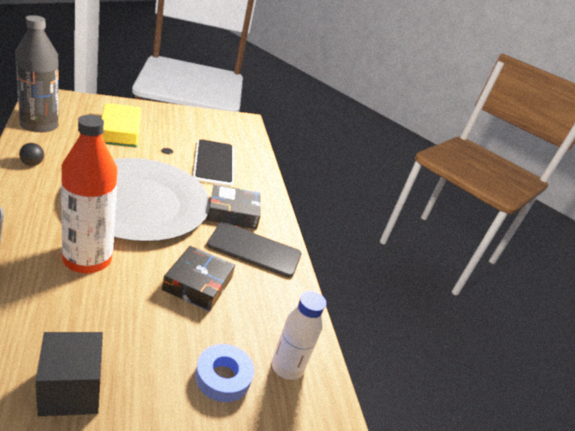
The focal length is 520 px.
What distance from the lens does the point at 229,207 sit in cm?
85.1

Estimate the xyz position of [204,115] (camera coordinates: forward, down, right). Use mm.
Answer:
(1165, -228, -187)

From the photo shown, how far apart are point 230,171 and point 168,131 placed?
18.7 cm

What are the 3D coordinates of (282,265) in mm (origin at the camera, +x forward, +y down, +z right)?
(797, 77, -8)

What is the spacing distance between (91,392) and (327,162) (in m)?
2.49

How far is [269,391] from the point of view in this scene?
0.62m

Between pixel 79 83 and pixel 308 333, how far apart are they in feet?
5.21

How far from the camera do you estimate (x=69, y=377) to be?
497 mm

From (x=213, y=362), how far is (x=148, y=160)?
0.45 metres

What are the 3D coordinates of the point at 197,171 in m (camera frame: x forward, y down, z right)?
(0.952, -0.082, -0.167)

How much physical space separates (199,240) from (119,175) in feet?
0.66

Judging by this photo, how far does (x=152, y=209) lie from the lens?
835 millimetres

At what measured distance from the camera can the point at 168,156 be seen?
0.99 metres

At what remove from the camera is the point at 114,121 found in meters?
0.98

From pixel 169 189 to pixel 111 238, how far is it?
0.710 feet

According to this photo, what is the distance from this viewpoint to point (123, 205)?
0.82 meters

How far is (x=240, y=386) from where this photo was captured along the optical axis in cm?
59.0

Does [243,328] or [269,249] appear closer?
[243,328]

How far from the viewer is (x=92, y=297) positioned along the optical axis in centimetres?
66.3
